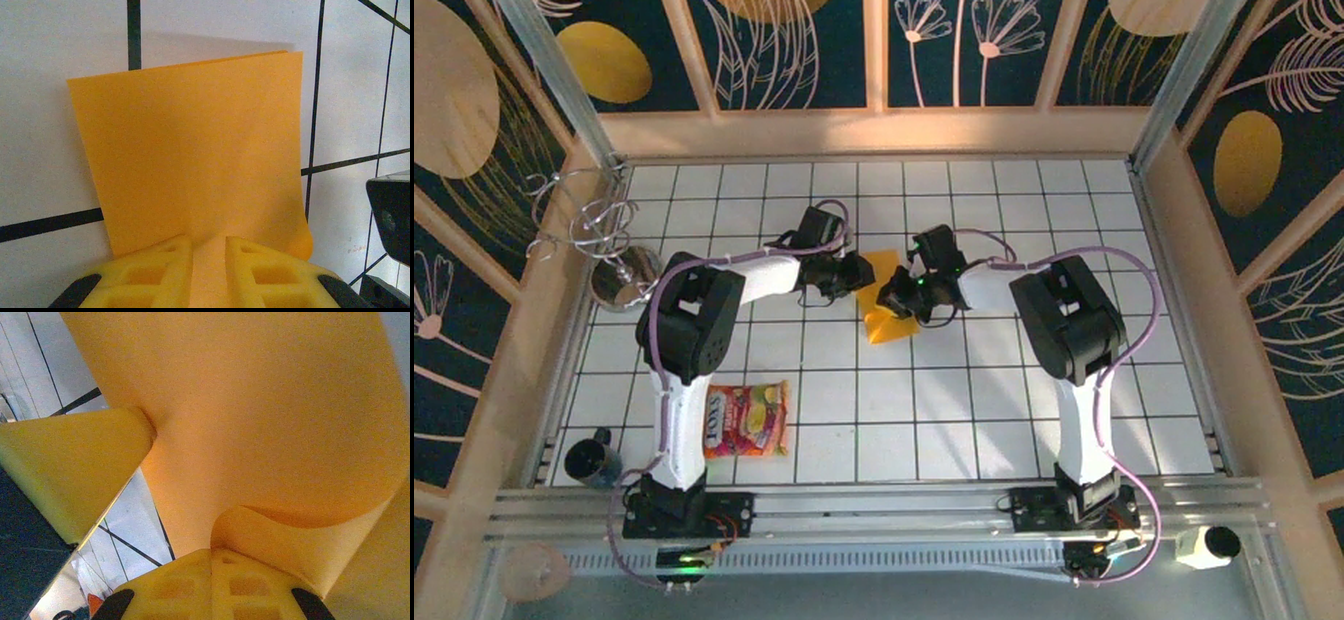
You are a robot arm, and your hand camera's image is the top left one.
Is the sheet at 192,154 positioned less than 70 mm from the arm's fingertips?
yes
